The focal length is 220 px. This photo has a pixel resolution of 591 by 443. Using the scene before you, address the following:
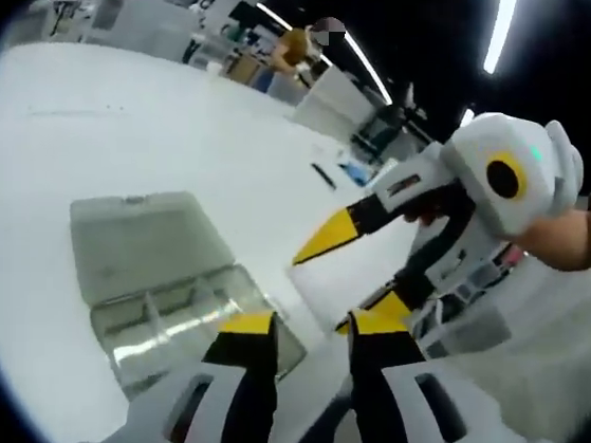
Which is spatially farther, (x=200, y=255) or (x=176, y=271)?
(x=200, y=255)

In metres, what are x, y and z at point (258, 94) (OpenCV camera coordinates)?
(-0.218, -0.709, 1.109)

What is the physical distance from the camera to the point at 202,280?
189mm

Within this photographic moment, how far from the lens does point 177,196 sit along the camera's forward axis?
25.5cm

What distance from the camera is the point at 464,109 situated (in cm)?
303.7

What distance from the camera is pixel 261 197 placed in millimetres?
425

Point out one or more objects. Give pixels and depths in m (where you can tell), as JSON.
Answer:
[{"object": "large white table", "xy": [88, 128]}, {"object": "box", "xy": [190, 324], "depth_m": 0.189}]

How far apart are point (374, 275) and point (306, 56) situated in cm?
138.9

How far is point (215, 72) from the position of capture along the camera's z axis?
2.506 ft

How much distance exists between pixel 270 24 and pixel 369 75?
7.931ft

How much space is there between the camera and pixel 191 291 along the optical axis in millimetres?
190

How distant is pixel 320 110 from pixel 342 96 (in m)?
0.173

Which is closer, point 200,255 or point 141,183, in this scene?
point 200,255

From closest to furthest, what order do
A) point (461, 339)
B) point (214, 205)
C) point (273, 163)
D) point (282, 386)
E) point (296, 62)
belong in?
point (282, 386) → point (214, 205) → point (273, 163) → point (461, 339) → point (296, 62)

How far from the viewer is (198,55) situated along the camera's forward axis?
2.064 m

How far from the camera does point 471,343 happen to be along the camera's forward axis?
0.796 m

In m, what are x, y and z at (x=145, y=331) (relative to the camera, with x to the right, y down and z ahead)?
(-0.139, 0.100, 0.153)

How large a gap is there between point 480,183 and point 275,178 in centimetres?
45.1
